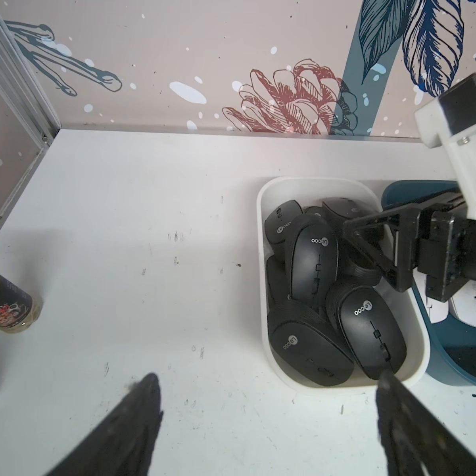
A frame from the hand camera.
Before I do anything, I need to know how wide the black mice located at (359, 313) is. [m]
0.054
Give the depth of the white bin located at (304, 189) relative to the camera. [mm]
379
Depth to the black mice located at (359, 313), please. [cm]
26.6
